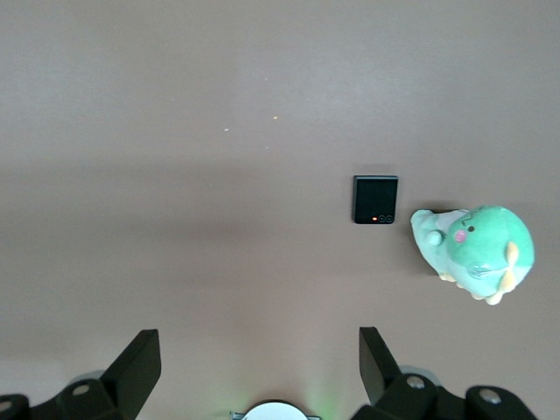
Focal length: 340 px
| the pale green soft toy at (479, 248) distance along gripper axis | 0.265 metres |
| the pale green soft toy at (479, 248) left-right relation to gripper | right |
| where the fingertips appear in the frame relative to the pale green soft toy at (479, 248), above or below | below |
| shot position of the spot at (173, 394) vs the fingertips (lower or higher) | lower |
